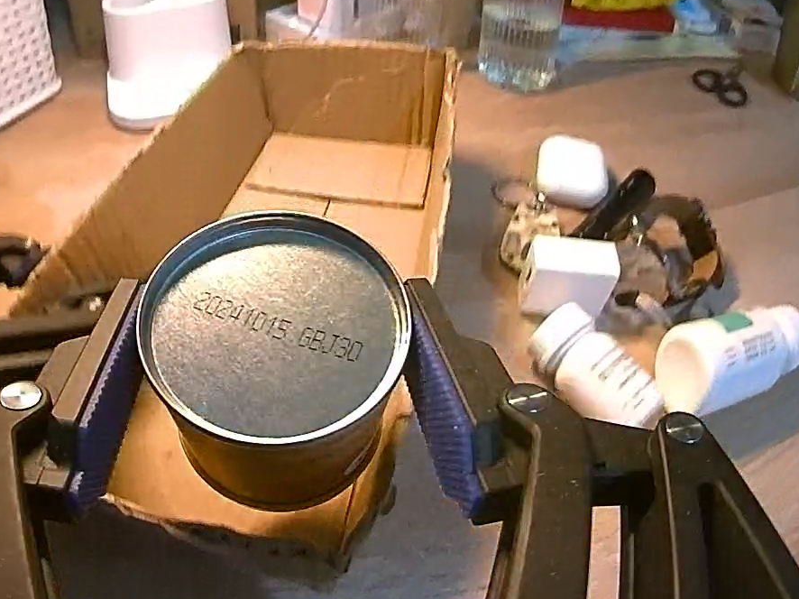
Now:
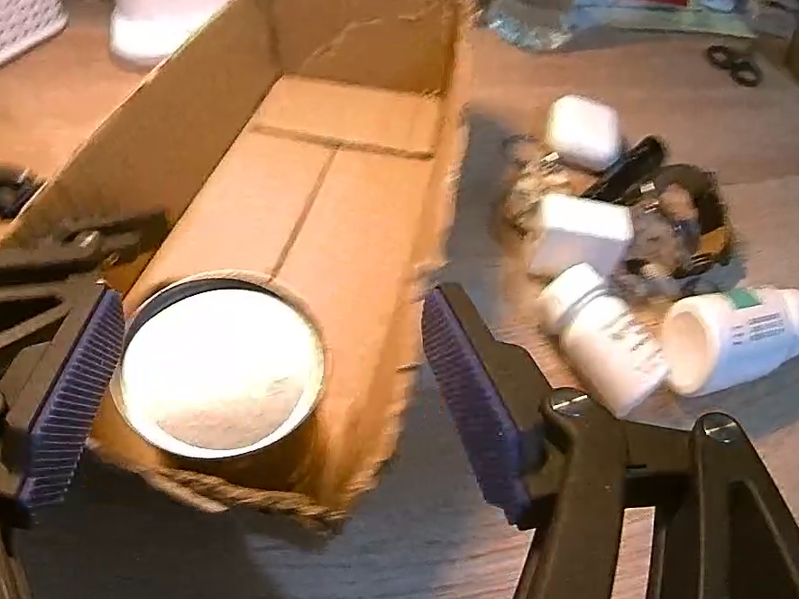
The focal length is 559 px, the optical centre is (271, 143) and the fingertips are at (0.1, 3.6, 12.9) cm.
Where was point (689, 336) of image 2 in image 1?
[681, 363]
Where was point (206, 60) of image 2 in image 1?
[200, 123]
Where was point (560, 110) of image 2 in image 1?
[547, 151]
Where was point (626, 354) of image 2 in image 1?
[614, 392]
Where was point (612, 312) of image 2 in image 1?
[600, 349]
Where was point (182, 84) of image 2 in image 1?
[178, 147]
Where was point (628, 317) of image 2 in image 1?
[616, 352]
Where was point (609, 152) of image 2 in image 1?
[596, 188]
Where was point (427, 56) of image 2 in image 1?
[413, 108]
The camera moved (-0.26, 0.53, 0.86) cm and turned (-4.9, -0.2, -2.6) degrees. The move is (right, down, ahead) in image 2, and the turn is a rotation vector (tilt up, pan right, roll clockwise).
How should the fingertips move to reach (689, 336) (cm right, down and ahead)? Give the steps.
Match in image 1: (681, 363)
Lens distortion: too large to triangulate
Estimated depth ≈ 16.6 cm
Right of the camera ≈ 16.6 cm
Down from the camera ≈ 7.7 cm
From the fingertips = (right, down, depth) - fingertips = (16.6, 7.7, 16.6) - (0.1, 3.6, 12.9) = (16.5, 4.1, 3.7) cm
Between the fingers? no
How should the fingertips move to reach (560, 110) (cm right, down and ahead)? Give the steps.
Match in image 1: (547, 151)
Lens distortion: too large to triangulate
Estimated depth ≈ 29.8 cm
Right of the camera ≈ 17.0 cm
Down from the camera ≈ -1.9 cm
From the fingertips = (right, down, depth) - fingertips = (17.0, -1.9, 29.8) - (0.1, 3.6, 12.9) = (16.9, -5.5, 16.9) cm
Between the fingers? no
